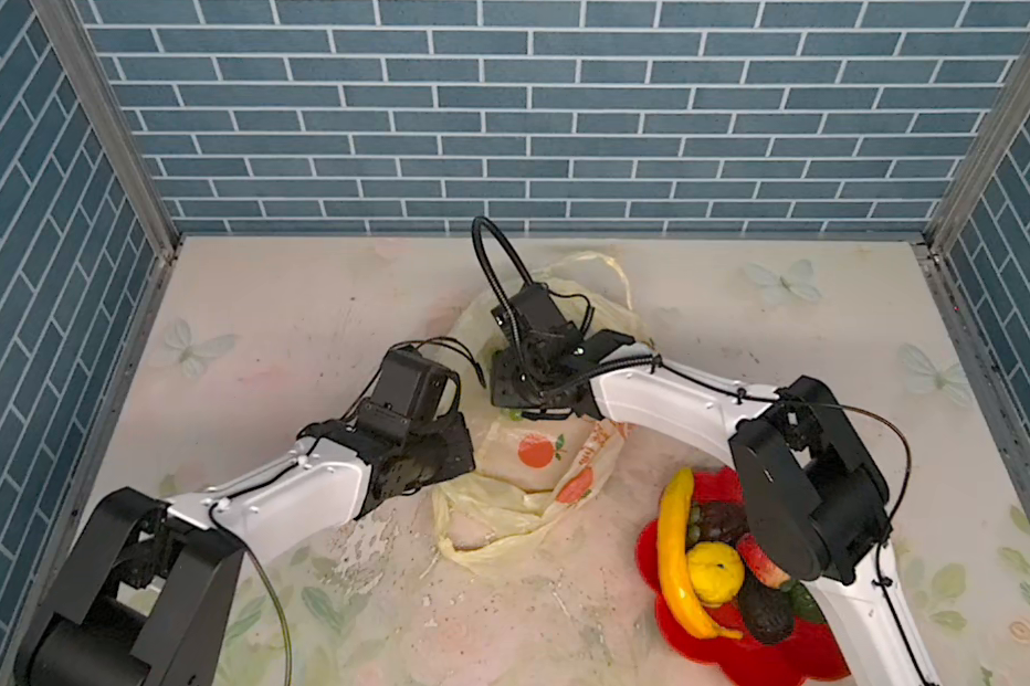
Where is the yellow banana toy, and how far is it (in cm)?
(673, 515), 87.2 cm
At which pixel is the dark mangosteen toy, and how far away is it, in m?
(710, 521), 0.890 m
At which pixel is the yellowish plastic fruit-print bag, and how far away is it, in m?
(529, 477), 0.982 m
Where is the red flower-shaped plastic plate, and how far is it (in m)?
(784, 668), 0.807 m
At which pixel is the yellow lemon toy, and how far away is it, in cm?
(716, 571), 84.4 cm
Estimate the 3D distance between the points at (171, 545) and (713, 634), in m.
0.561
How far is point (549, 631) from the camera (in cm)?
86.7
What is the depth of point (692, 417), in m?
0.651
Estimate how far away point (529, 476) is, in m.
0.982
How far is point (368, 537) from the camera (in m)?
0.931
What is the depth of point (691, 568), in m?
0.843
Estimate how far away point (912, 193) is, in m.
1.222
